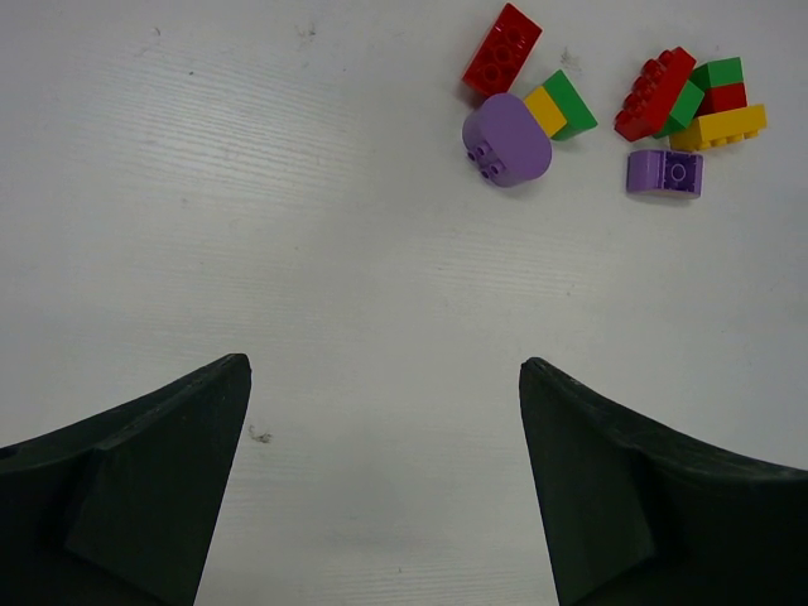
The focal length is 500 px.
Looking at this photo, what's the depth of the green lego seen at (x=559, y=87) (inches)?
13.2 in
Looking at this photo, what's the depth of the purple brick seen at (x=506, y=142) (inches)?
12.9 in
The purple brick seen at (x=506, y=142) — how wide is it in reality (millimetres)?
49 mm
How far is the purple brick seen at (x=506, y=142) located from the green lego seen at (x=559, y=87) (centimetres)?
5.6 cm
